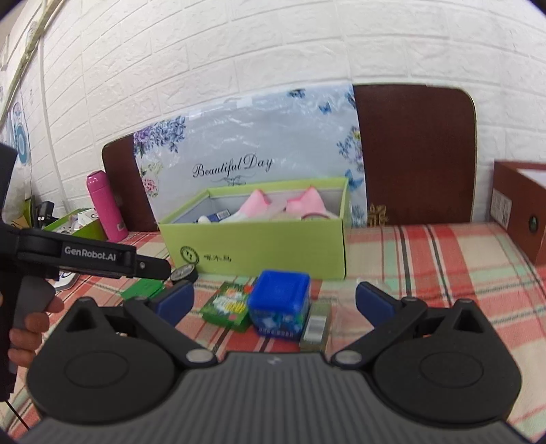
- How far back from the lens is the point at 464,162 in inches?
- roughly 13.1 in
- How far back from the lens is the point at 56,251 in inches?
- roughly 4.2 in
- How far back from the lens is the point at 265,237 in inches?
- roughly 12.4 in
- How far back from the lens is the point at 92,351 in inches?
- roughly 1.8 in
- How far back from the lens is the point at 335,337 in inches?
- roughly 9.5 in
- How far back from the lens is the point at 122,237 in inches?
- roughly 23.8 in
